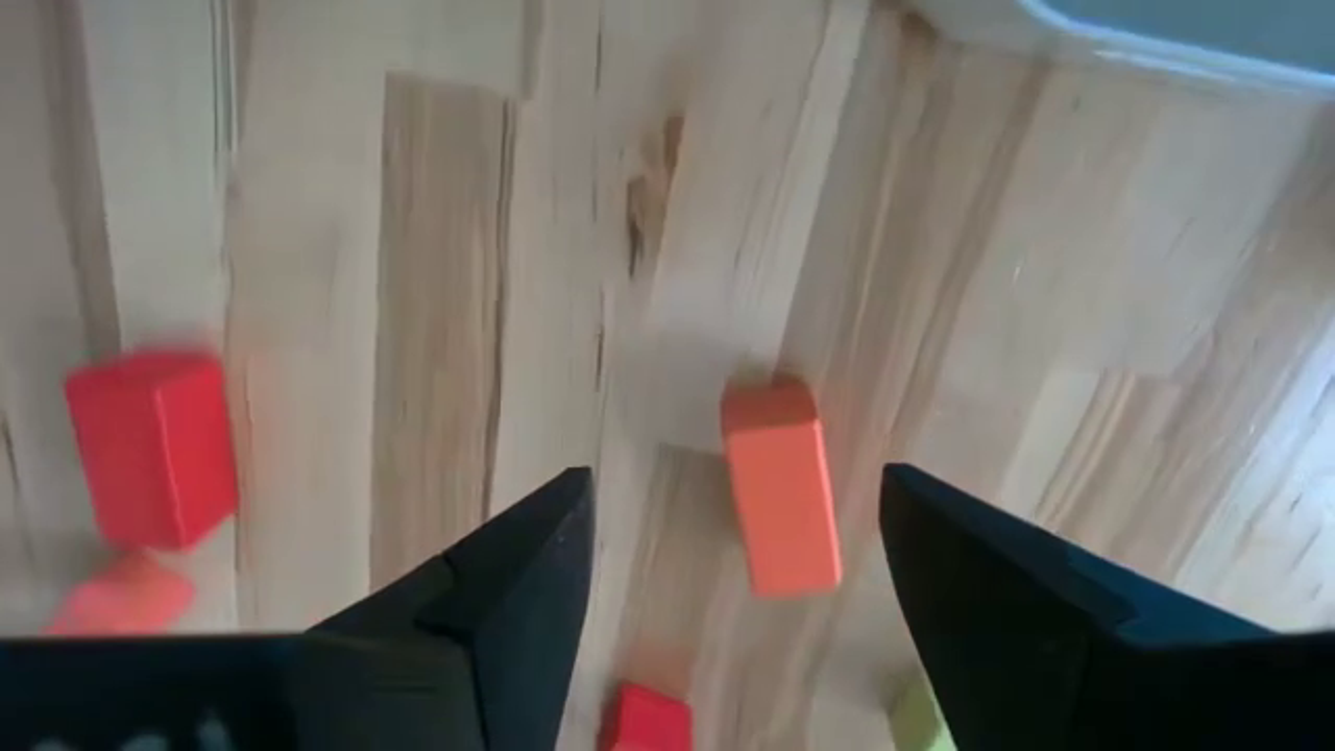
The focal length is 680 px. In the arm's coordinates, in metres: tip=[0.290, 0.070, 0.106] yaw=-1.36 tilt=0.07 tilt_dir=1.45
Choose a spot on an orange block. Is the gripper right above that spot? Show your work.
Orange block: at (772, 420)
Where the gripper would land: (736, 317)
Gap right in the image ≈ 0.011 m
Gap up in the image ≈ -0.025 m
Image right, in the arm's axes = (cos(yaw), sin(yaw)) = (cos(-1.36), sin(-1.36)) = (0.209, -0.978)
Image up, in the arm's axes = (-sin(yaw), cos(yaw)) = (0.978, 0.209)
Move = gap right × image right + gap up × image up = 0.011 × (0.209, -0.978) + (-0.025) × (0.978, 0.209) = (-0.022, -0.016) m
Target = tip + move = (0.290, 0.070) + (-0.022, -0.016) = (0.268, 0.054) m
Length of the move = √((-0.022)² + (-0.016)²) = 0.027 m
Lined up (within 0.02 m)? 0.027 ≥ 0.02, so no
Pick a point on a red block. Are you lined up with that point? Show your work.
Red block: at (147, 399)
Where the gripper would land: (736, 317)
Gap right in the image ≈ -0.182 m
Gap up in the image ≈ -0.020 m
Image right, in the arm's axes = (cos(yaw), sin(yaw)) = (cos(-1.36), sin(-1.36)) = (0.209, -0.978)
Image up, in the arm's axes = (-sin(yaw), cos(yaw)) = (0.978, 0.209)
Move = gap right × image right + gap up × image up = -0.182 × (0.209, -0.978) + (-0.020) × (0.978, 0.209) = (-0.058, 0.174) m
Target = tip + move = (0.290, 0.070) + (-0.058, 0.174) = (0.232, 0.244) m
Length of the move = √((-0.058)² + 0.174²) = 0.183 m
Lined up (within 0.02 m)? 0.183 ≥ 0.02, so no
